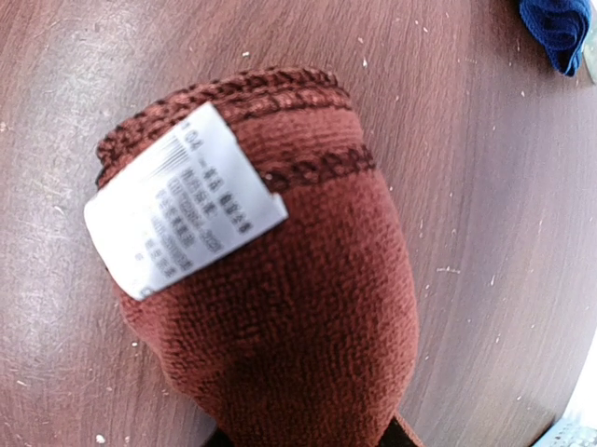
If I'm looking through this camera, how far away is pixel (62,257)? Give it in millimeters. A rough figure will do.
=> 75
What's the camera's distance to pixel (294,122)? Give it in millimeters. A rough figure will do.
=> 59
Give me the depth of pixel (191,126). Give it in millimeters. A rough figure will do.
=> 55
